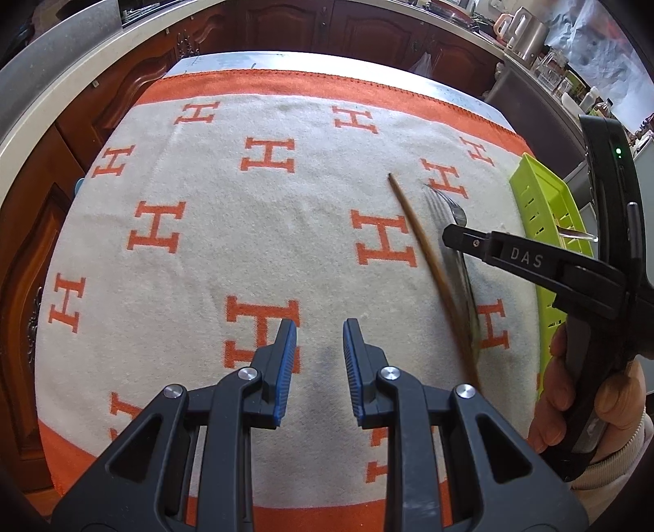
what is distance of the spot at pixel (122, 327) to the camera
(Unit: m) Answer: 0.126 meters
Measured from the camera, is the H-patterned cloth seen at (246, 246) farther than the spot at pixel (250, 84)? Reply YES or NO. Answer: NO
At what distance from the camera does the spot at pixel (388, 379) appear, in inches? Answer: 2.9 inches
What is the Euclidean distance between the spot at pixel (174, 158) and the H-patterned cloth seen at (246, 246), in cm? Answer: 11.9 centimeters
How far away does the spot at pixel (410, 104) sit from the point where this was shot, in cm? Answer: 28.2 centimeters
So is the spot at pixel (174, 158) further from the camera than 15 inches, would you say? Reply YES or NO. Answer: NO
